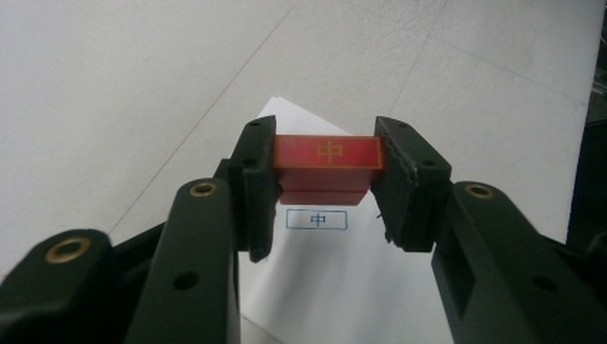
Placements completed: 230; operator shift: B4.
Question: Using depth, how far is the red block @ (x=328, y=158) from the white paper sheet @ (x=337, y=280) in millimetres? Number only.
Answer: 74

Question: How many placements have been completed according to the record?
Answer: According to the record, 230 placements have been completed.

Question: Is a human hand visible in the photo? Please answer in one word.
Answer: No

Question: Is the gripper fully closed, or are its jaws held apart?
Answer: Held apart, around an object.

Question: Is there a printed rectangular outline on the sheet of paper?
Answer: Yes, there is.

